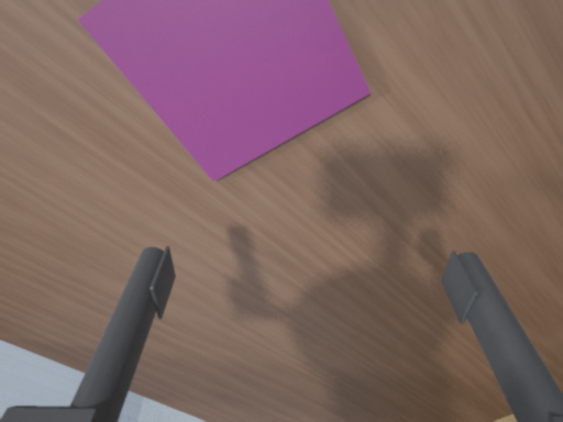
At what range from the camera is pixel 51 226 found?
0.229 m

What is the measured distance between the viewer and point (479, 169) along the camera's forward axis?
0.703 ft

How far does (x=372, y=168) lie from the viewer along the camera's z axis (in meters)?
0.212

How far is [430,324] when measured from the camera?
0.977ft

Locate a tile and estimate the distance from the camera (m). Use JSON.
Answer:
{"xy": [231, 69], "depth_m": 0.171}

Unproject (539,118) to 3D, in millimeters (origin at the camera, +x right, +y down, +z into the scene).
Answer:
(136, -49, 197)

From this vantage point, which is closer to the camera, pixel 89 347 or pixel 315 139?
pixel 315 139

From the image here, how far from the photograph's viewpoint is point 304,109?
0.602 feet

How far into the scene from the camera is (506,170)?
8.47 inches

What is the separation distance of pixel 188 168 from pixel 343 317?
0.546 ft

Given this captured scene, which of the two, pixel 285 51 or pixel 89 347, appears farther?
pixel 89 347

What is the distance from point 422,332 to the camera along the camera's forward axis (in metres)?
0.303

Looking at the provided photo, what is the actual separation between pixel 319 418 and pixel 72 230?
30.4cm

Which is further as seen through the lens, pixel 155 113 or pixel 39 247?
pixel 39 247

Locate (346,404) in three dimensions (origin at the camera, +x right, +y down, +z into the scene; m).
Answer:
(0.065, 0.192, 0.369)

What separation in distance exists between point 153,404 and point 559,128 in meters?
2.185

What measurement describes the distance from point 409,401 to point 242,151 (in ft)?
1.040

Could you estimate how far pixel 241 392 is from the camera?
35.0cm
